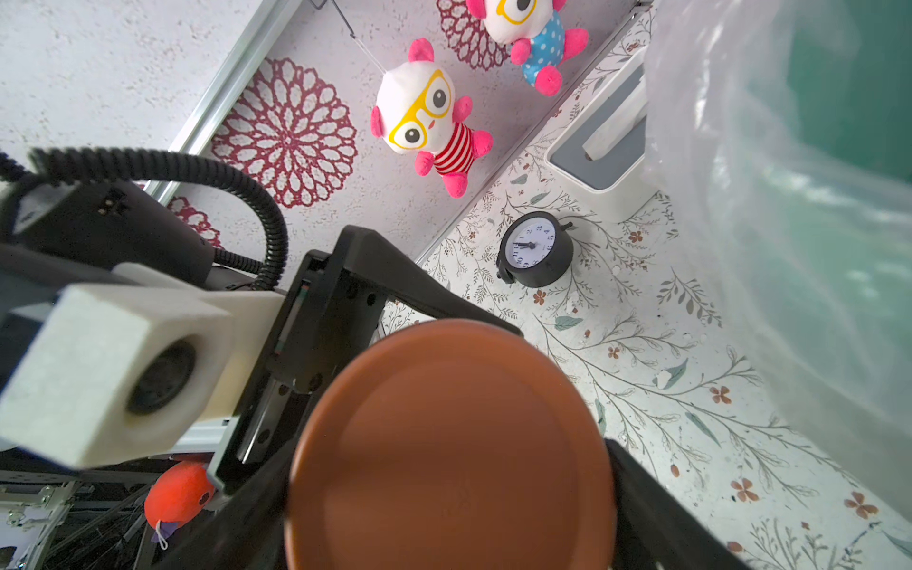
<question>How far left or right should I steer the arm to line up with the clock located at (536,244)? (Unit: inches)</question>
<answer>Right 4.1 inches.</answer>
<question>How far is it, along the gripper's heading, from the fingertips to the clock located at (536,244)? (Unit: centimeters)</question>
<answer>About 32.1 centimeters.</answer>
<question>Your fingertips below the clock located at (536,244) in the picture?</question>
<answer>Yes.</answer>
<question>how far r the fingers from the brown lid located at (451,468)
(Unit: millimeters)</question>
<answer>About 19 millimeters.</answer>
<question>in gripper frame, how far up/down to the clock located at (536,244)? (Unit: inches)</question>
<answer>Down 2.2 inches.</answer>
